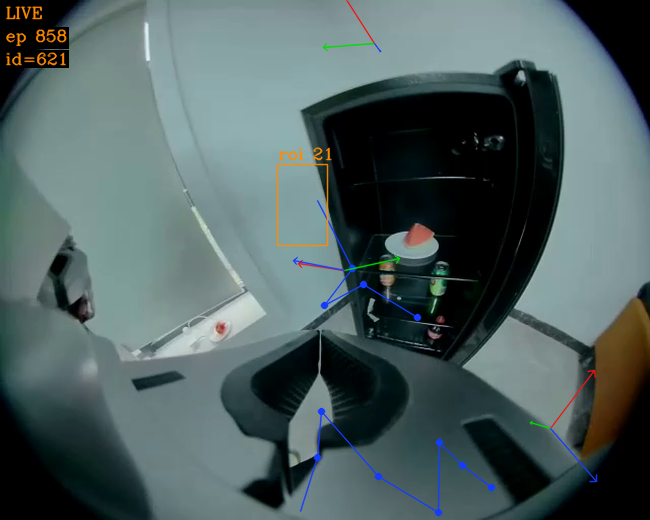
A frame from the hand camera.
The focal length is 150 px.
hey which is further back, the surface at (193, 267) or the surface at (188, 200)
The surface at (193, 267).
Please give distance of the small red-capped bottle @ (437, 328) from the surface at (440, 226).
About 37.0 centimeters.
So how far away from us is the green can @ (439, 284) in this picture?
About 46.1 centimeters.
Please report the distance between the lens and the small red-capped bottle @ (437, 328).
About 46.9 centimeters.
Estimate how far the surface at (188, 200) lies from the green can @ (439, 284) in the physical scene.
About 108.2 centimeters.
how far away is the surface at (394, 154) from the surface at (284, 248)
About 59.2 centimeters.
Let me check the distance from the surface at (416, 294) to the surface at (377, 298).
About 18.8 centimeters.
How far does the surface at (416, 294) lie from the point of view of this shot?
About 58.8 centimeters.
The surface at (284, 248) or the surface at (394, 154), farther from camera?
The surface at (284, 248).
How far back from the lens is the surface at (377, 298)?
About 57.1 centimeters.
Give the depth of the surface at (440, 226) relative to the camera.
About 43.2 centimeters.
